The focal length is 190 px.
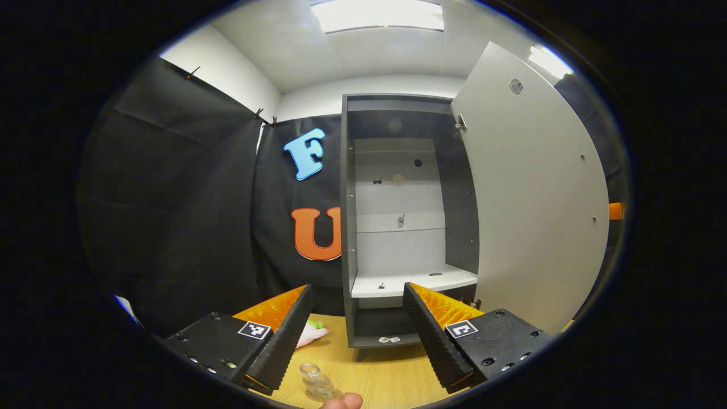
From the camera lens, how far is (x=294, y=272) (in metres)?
0.81

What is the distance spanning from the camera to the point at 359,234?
66.4 cm

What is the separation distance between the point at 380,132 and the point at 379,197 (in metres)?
0.29

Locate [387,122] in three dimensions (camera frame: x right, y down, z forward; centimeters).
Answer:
(8.8, -32.3, 56.1)

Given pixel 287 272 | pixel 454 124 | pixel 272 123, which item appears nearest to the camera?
pixel 454 124

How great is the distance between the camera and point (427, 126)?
1.915 ft

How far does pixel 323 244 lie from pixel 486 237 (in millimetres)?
669

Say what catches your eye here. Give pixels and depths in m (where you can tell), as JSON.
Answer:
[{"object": "dark cabinet", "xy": [347, 227], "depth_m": 0.407}, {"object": "small clear glass bottle", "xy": [315, 382]}, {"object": "bare white shelf", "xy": [401, 282]}, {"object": "white plush toy", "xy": [311, 335], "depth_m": 0.447}]

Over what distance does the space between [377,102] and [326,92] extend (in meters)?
1.45

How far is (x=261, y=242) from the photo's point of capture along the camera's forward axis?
834mm

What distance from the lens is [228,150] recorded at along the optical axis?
0.72m

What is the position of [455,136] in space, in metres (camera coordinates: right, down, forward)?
(0.305, -0.255, 0.492)

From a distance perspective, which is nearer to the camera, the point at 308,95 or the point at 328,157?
the point at 328,157

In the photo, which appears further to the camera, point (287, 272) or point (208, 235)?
point (287, 272)

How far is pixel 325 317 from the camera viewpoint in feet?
2.41

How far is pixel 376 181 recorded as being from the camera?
0.69m

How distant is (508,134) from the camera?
25.5cm

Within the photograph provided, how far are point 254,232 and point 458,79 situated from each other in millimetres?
2434
